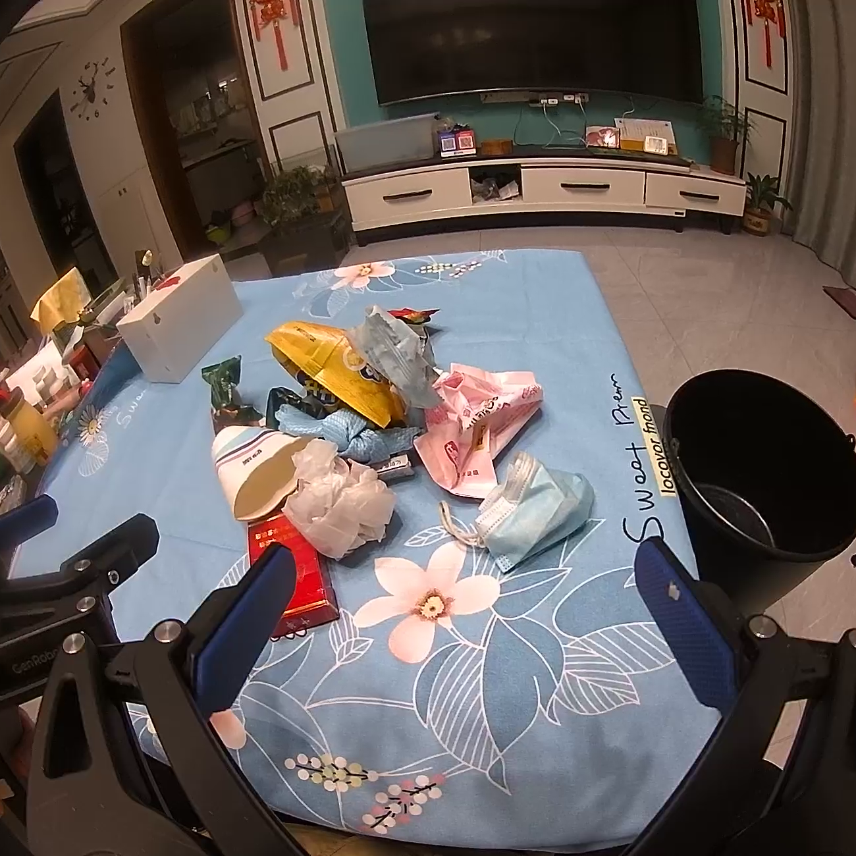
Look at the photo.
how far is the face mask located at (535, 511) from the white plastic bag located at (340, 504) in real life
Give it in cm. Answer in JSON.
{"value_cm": 12.1}
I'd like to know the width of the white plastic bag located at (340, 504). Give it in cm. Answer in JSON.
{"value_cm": 7.9}
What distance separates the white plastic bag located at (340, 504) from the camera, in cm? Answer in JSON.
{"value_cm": 24.0}
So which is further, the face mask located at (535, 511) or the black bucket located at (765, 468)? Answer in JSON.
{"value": "black bucket"}
